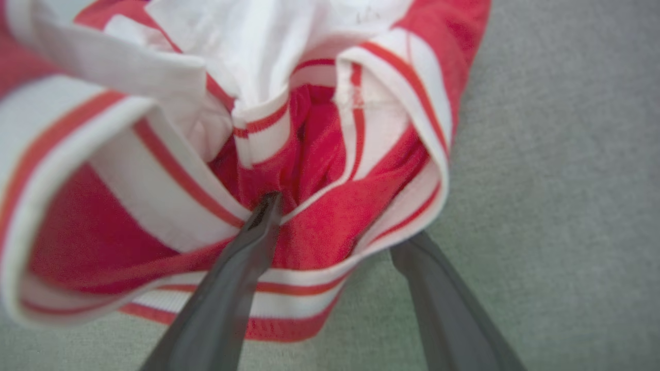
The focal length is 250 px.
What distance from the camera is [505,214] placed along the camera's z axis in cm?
10.2

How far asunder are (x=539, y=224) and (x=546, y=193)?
0.013 m

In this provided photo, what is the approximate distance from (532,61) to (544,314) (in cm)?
11.1

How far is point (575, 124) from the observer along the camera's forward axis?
0.337 ft

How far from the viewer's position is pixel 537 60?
114mm

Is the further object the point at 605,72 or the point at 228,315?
the point at 605,72

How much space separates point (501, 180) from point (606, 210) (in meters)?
0.040

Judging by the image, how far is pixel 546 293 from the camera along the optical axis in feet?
0.307

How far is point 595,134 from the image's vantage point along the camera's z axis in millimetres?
100

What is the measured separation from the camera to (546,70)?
0.366 ft

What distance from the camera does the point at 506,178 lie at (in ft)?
0.344

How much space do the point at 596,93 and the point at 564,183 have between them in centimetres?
4.5

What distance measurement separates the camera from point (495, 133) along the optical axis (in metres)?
0.110

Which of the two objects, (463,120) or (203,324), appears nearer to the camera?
(203,324)

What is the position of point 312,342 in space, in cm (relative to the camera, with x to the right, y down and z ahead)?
(-0.7, 7.2, 11.1)

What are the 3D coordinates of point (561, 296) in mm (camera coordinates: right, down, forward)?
(90, 44, 92)

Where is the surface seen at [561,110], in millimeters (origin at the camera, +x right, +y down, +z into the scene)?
(102, -32, 106)

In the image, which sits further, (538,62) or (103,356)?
(103,356)

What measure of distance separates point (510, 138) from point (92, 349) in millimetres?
253

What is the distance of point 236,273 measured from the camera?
0.070m

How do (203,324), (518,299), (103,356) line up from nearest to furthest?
(203,324) < (518,299) < (103,356)

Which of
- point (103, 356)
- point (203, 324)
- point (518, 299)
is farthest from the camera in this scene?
point (103, 356)
